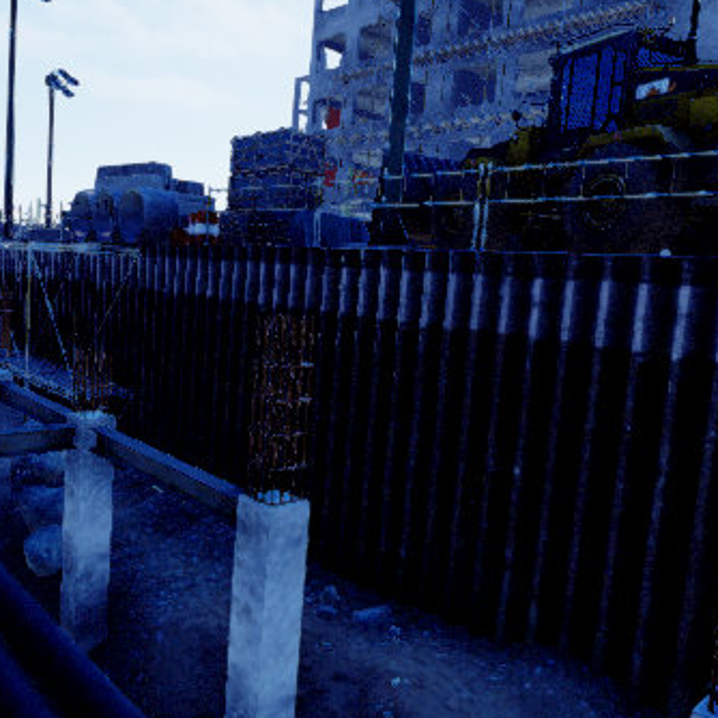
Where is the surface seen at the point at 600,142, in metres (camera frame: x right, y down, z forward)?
(4.10, -3.72, 12.20)

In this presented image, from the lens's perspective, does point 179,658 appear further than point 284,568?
Yes

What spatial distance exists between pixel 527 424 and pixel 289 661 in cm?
482

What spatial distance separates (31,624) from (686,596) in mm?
9111

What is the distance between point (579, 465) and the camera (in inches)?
394

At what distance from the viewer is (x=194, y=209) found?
27.7m

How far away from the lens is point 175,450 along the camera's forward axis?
1762 cm

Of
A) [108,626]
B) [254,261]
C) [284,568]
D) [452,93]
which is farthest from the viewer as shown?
[452,93]

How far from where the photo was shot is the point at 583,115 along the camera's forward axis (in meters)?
34.8

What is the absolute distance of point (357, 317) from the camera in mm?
12819

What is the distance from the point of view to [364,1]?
44473 mm

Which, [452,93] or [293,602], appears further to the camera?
[452,93]

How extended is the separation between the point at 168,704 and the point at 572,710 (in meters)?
5.83

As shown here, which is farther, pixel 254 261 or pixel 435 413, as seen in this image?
pixel 254 261

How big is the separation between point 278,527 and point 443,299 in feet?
17.5

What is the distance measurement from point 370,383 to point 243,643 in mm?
5760

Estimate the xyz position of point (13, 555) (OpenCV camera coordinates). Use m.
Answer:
(-7.63, 4.33, 14.58)

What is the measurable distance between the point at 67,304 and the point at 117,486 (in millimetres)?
7186

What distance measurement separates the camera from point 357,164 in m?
52.6

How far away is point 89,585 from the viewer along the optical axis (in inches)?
458

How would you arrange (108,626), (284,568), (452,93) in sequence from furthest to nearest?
(452,93) > (108,626) > (284,568)

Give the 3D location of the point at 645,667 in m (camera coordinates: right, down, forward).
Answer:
(3.73, 4.06, 9.50)

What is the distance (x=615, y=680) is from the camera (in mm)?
9834
